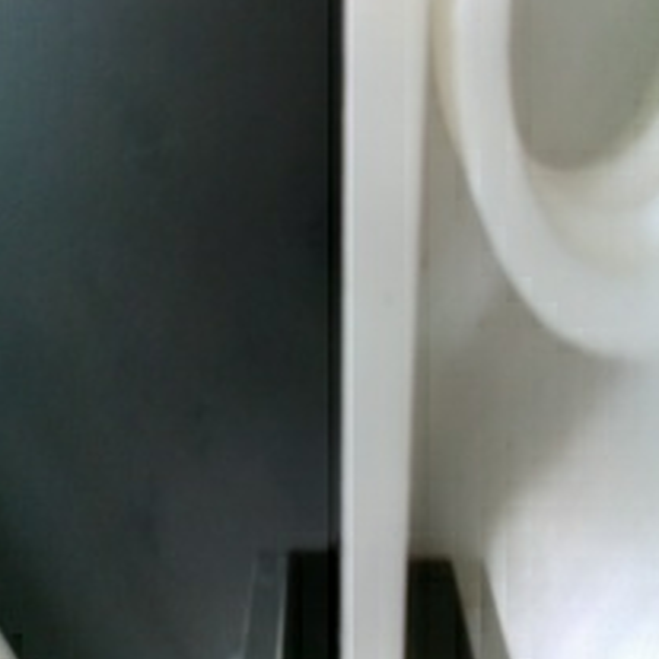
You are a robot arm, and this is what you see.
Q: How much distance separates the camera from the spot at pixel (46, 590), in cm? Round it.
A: 13 cm.
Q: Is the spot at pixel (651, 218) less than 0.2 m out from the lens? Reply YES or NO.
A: YES.
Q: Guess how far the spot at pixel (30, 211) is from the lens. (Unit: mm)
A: 109 mm.
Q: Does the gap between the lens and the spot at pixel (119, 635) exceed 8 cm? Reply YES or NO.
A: YES.
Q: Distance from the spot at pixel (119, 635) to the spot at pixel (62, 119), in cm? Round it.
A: 7 cm.
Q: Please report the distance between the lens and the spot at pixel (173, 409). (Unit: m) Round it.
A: 0.11 m.
